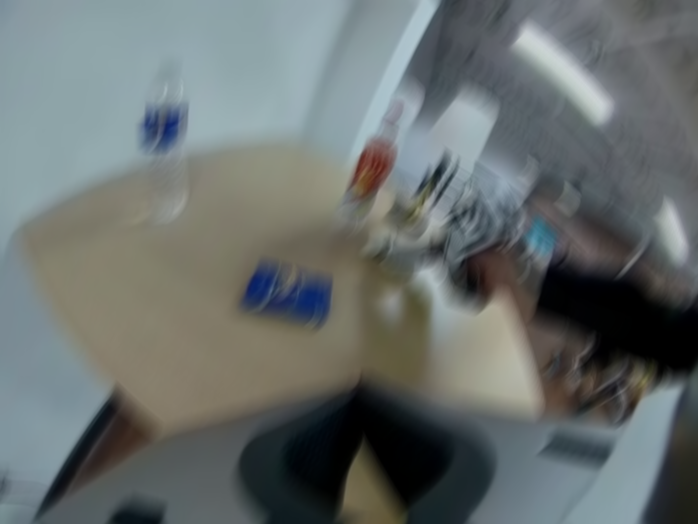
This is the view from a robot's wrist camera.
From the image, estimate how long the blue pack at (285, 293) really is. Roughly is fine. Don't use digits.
One hundred five millimetres.

